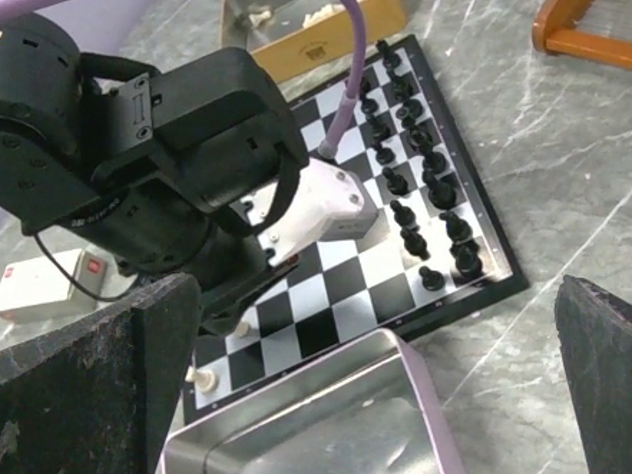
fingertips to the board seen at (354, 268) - 33.4 cm
